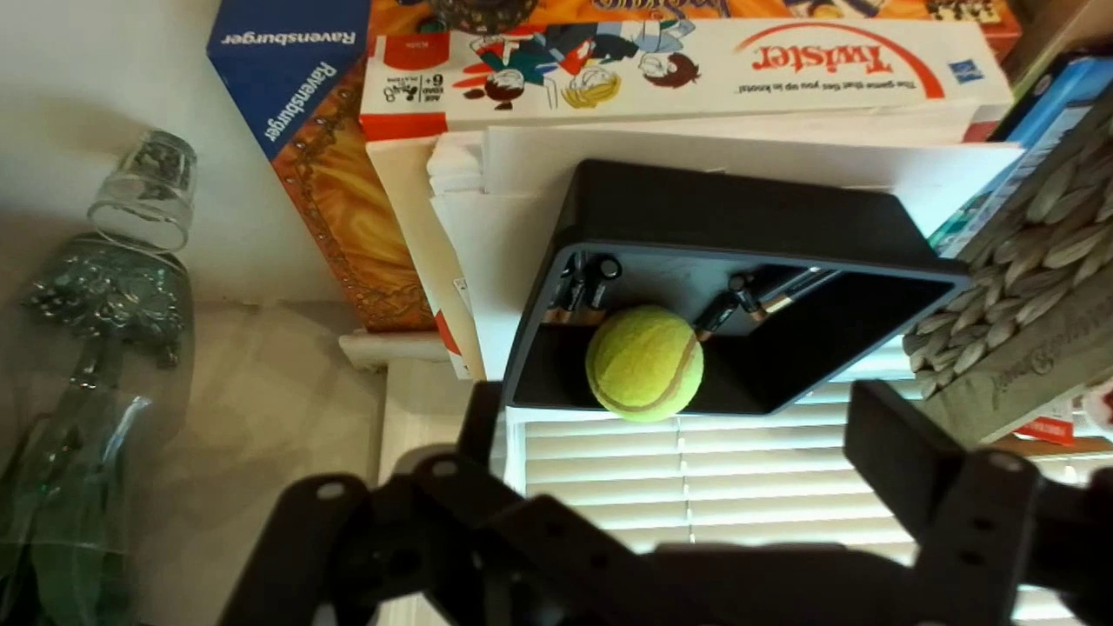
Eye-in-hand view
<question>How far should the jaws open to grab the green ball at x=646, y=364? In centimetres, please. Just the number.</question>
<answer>6.3</answer>
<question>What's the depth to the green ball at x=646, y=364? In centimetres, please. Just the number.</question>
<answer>32.4</answer>
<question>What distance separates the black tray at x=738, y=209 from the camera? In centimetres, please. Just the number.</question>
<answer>24.8</answer>
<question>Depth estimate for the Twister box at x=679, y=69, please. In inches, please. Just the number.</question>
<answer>10.4</answer>
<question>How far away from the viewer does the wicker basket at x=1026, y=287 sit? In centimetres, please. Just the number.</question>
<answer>37.6</answer>
